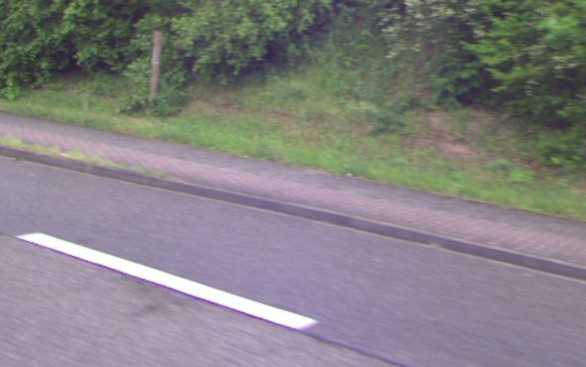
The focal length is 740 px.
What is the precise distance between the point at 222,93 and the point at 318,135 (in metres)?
2.90

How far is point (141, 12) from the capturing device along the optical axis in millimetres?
18483

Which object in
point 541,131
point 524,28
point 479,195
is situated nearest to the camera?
point 479,195

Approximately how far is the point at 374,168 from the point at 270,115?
10.9ft

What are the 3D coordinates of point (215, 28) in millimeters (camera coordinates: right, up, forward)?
(-1671, 3208, 15745)

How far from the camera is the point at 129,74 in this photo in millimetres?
17648

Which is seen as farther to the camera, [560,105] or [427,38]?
[427,38]

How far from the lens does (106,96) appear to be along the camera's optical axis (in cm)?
1768

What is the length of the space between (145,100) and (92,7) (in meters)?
3.82

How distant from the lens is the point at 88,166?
10.6 metres

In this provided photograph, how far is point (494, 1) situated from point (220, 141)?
218 inches

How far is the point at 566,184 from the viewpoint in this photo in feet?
38.6

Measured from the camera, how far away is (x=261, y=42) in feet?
50.5

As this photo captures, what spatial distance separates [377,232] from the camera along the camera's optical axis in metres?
8.56

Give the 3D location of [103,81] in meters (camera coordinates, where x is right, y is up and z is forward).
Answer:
(-4.60, 2.40, 17.92)

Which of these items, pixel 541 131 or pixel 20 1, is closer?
pixel 541 131

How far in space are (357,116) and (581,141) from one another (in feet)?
13.9

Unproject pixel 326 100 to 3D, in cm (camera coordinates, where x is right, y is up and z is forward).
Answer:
(69, 162, 1503)

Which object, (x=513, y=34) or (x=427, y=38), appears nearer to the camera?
(x=513, y=34)

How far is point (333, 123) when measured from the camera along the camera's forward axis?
14.6 meters

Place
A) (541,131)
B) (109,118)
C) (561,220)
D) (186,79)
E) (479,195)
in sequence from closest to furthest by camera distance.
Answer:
(561,220), (479,195), (541,131), (109,118), (186,79)

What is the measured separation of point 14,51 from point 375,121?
913 centimetres

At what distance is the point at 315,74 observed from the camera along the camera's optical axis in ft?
51.3
